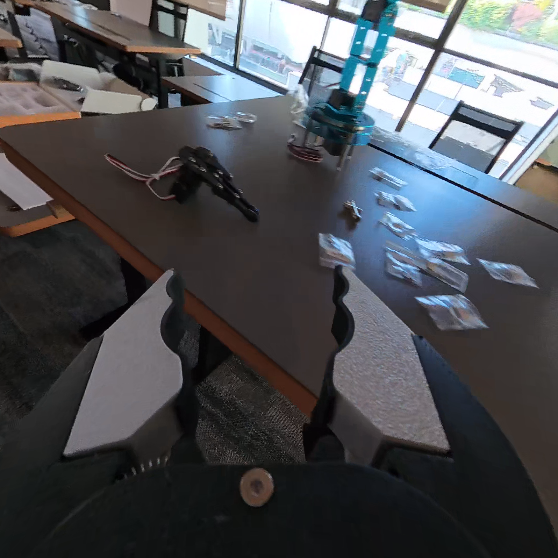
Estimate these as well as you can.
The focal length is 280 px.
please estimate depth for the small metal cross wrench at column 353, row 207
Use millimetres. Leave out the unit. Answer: 409
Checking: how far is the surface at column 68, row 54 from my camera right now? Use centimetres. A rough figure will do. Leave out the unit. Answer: 287
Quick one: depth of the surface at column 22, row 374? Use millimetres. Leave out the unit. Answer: 1050
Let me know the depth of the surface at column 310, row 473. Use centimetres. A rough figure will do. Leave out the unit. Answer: 5
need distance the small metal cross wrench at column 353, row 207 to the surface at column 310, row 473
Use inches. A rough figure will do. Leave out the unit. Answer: 16
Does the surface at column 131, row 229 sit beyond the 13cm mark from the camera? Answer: yes
